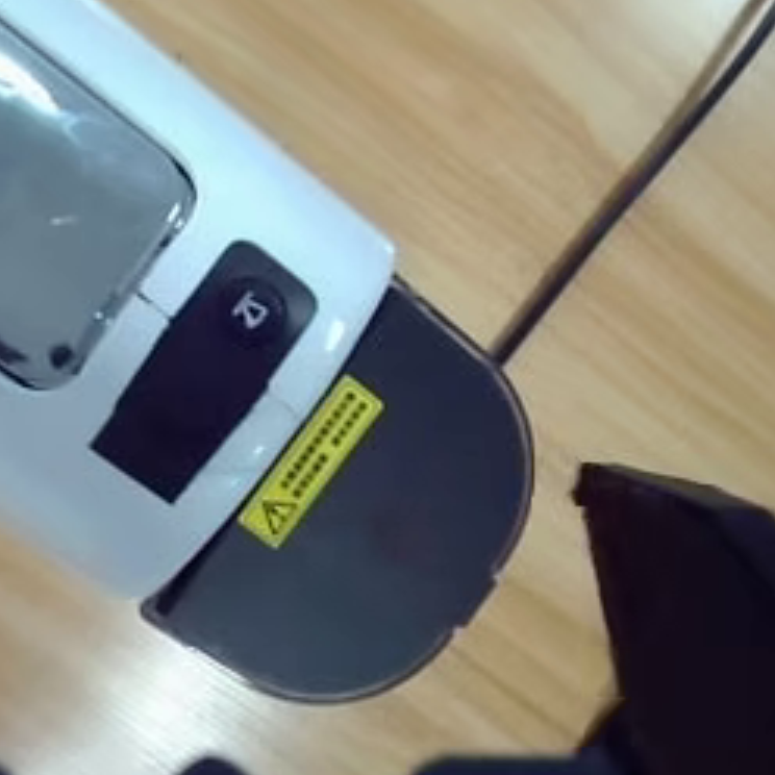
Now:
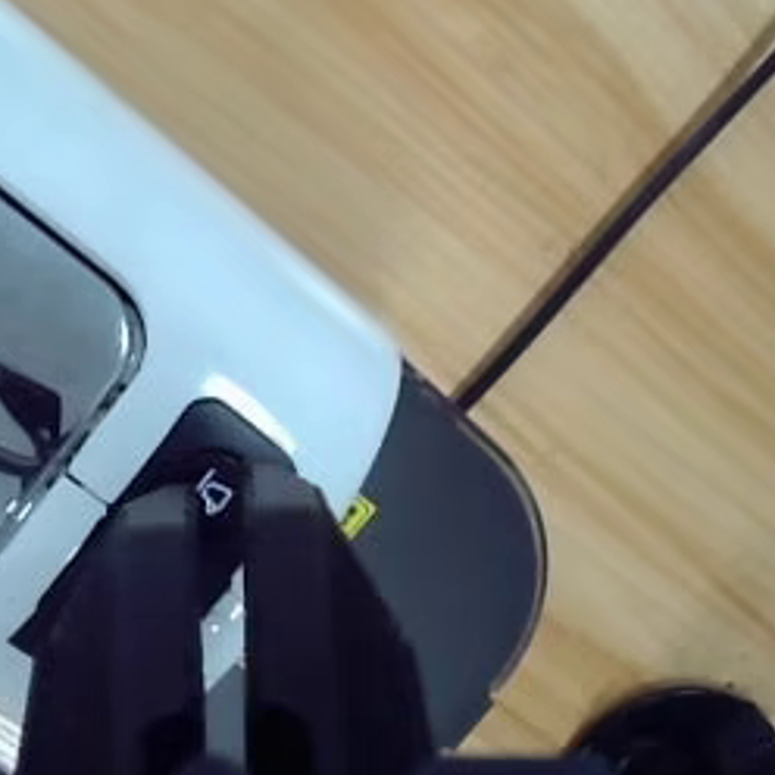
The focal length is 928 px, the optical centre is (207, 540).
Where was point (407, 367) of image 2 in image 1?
[399, 275]
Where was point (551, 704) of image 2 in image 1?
[558, 687]
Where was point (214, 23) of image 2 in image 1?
[223, 89]
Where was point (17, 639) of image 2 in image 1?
[96, 443]
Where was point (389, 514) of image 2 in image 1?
[393, 408]
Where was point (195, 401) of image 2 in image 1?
[235, 242]
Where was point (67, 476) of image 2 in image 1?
[137, 294]
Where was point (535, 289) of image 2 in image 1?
[516, 304]
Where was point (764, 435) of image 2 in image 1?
[737, 432]
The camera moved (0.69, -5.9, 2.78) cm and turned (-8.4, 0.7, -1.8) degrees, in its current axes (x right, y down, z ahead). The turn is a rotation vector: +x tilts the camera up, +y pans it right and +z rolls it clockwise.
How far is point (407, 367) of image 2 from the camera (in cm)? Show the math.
Match in image 1: (399, 275)
Lens distortion: small
Without the rotation = (399, 275) rotated by (8.4, -0.7, 1.8) degrees = (408, 128)
Shift in y = 128 - 367 = -239 px
Pixels from centre = 128 - 540 = -412 px
Depth = (focal length * move down - pixels from centre * move ahead) / shift = (928 * (-5.9) - (-412) * 2.78) / (-239) = (-5475.2 - (-1145.36)) / (-239) = -4329.84 / (-239) = 18.1 cm
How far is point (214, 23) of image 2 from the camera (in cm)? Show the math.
Match in image 1: (223, 89)
Lens distortion: small
Without the rotation = (223, 89) rotated by (8.4, -0.7, 1.8) degrees = (230, -93)
Shift in y = -93 - 23 = -116 px
Pixels from centre = -93 - 540 = -633 px
Depth = (focal length * move down - pixels from centre * move ahead) / shift = (928 * (-5.9) - (-633) * 2.78) / (-116) = (-5475.2 - (-1759.74)) / (-116) = -3715.46 / (-116) = 32.0 cm
